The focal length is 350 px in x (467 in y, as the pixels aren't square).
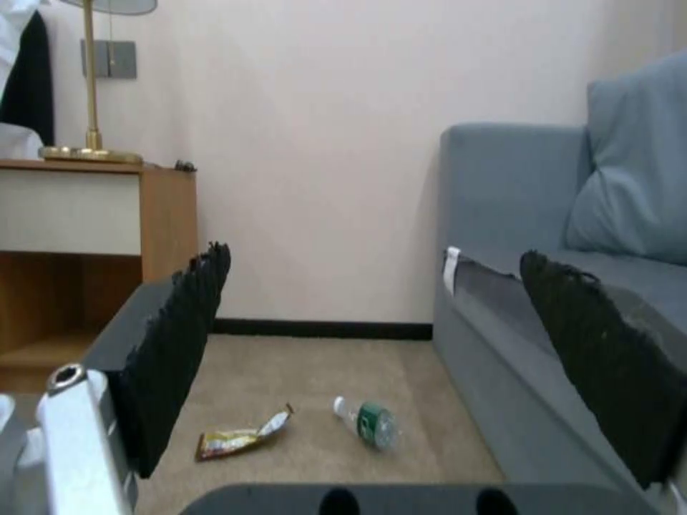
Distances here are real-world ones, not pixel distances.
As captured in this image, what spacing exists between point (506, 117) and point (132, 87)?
1331 millimetres

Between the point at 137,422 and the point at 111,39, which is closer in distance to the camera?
the point at 137,422

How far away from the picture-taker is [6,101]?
1.08 meters

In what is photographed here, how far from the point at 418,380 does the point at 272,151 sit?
2.519 feet

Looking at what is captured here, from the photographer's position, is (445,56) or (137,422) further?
(445,56)

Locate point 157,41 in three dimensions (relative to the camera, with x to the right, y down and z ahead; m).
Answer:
(-0.649, -0.570, 1.201)

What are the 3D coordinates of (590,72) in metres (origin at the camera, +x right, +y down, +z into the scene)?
(0.884, -0.503, 1.234)

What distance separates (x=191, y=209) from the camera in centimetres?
113.1

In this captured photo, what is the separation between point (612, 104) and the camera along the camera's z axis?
1017 millimetres

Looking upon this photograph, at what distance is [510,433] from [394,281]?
69.4cm

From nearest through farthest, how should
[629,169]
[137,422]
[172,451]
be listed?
[137,422], [172,451], [629,169]

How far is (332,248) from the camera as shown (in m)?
1.28

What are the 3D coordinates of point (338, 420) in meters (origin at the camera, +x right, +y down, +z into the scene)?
(-0.014, 0.298, 0.854)

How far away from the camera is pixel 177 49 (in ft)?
3.96

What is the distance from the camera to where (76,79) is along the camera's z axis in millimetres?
1198

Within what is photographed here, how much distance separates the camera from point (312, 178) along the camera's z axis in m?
1.26

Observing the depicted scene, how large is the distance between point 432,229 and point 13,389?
1.28 m

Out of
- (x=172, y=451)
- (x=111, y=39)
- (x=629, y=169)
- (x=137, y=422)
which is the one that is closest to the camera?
(x=137, y=422)

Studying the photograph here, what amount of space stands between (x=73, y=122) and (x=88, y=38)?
0.39 meters

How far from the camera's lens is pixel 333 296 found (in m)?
1.30

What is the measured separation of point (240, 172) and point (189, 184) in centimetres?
19.6

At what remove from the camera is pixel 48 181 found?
827mm

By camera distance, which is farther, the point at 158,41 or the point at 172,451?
the point at 158,41
